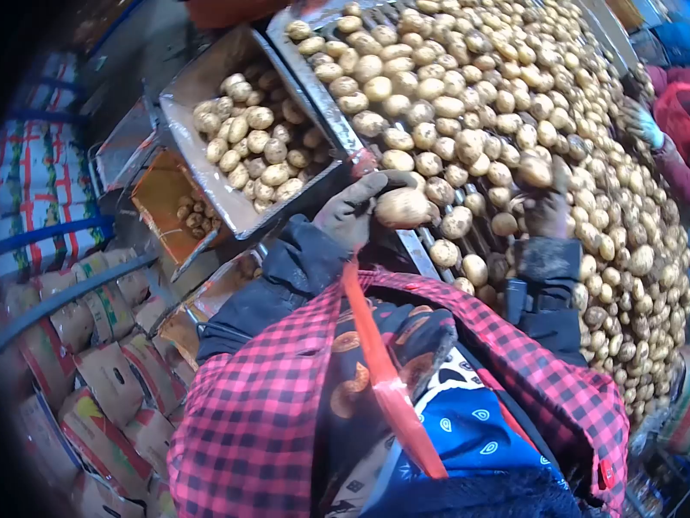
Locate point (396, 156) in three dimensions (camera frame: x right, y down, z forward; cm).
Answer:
(8.2, -17.4, 41.8)

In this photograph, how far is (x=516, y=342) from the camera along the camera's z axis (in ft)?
0.557

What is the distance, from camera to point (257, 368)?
0.562 ft

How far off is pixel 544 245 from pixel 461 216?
0.161 metres

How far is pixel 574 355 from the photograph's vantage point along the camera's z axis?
10.61 inches

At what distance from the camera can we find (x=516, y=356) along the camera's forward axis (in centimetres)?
16.0

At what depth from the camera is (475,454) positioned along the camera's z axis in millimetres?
84

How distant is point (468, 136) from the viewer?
36.6 cm

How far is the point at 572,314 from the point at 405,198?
30.0cm

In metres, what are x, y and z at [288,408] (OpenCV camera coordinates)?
(-0.036, 0.087, 0.137)

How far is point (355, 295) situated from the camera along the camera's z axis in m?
0.164

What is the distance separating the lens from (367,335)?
0.132 meters

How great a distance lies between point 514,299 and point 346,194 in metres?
0.279

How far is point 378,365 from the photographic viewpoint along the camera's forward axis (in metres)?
0.114

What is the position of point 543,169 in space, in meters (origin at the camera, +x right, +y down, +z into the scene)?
(0.257, -0.122, 0.264)
